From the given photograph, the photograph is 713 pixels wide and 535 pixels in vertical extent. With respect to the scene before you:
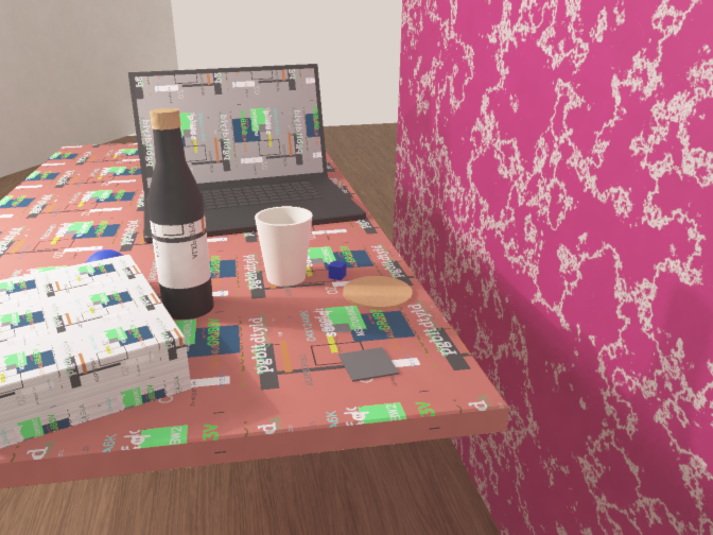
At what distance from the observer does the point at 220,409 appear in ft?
1.68

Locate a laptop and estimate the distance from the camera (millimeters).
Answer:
(244, 142), 1110 millimeters

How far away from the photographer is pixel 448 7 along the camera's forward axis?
1.24m

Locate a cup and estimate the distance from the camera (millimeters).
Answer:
(284, 243), 706 millimeters

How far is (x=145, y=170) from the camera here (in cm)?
105.9

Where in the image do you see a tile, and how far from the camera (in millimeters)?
[368, 364], 577 millimeters

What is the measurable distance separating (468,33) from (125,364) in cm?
94.4

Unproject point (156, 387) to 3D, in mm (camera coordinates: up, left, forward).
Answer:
(-109, 182, 515)

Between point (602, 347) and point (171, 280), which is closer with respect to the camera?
point (171, 280)

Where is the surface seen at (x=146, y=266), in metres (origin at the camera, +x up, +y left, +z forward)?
(0.001, 0.292, 0.787)

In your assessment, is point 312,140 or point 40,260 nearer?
point 40,260

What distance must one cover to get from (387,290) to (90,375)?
36.6 cm

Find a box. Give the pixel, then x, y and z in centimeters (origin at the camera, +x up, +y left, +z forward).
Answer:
(71,348), at (-7.1, 24.9, 48.9)

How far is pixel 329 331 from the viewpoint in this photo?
637 millimetres

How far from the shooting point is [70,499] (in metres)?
1.21

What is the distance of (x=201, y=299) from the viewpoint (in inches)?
25.81

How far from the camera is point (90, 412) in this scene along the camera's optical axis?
0.49m

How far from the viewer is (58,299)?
57.2 cm

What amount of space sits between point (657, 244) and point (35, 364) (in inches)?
25.82

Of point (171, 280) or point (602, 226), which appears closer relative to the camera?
point (171, 280)

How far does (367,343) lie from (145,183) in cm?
64.8
